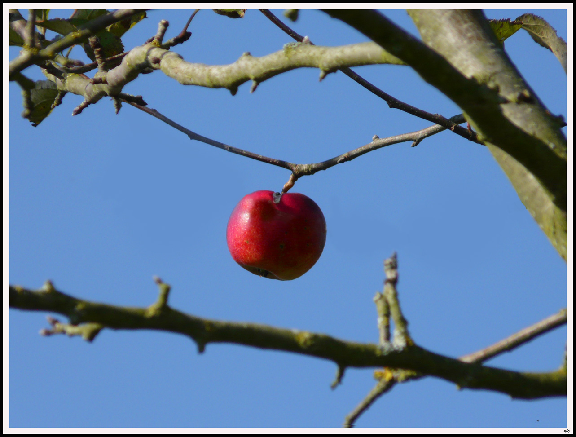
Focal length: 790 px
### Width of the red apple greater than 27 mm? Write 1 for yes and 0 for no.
1

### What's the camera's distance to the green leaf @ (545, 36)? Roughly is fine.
542 mm.

